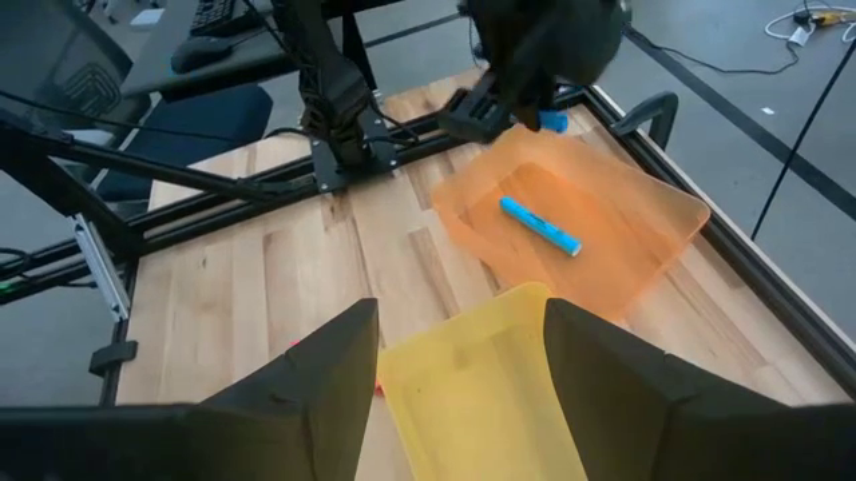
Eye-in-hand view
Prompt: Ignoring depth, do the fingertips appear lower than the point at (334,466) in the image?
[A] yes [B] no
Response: B

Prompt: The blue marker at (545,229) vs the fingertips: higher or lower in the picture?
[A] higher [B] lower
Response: A

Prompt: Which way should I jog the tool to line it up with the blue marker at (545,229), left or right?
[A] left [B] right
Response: B

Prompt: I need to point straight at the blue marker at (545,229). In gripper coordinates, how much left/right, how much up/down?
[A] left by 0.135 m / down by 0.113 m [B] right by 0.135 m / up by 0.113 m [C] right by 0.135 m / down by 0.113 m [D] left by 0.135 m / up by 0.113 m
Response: C

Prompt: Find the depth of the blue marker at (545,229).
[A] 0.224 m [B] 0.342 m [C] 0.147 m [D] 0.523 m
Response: D

